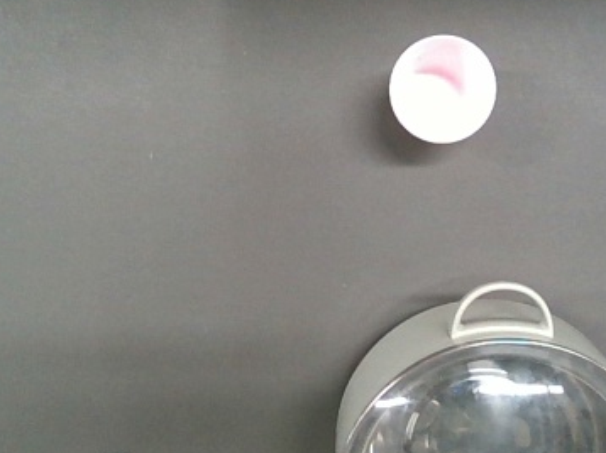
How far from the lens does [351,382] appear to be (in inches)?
20.97

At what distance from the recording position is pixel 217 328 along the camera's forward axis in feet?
1.93

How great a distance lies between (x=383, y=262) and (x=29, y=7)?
14.55 inches

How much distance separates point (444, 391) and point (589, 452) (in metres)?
0.13

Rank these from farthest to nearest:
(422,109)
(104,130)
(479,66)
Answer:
(104,130) > (422,109) > (479,66)

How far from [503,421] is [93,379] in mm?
367

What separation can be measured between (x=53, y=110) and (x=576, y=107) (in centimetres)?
44.6

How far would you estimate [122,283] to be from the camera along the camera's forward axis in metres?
0.59

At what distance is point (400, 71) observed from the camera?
18.97 inches

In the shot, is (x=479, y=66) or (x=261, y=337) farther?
(x=261, y=337)

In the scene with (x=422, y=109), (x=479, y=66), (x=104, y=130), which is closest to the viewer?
(x=479, y=66)

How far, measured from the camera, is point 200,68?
56.6 centimetres

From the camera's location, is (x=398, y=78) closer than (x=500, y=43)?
Yes

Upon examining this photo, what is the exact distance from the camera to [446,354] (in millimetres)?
442

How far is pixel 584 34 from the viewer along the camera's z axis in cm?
53.5

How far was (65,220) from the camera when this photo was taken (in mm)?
590

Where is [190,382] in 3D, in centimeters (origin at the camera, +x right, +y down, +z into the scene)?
(-10.0, 14.1, 59.5)

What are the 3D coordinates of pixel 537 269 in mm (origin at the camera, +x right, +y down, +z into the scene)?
(205, 38, 557)

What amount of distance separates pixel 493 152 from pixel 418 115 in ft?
0.26

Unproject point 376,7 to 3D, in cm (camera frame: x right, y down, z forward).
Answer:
(6.2, -18.3, 54.9)

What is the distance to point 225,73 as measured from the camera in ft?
1.85

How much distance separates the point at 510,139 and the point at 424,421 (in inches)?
9.94

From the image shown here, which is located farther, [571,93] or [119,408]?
[119,408]
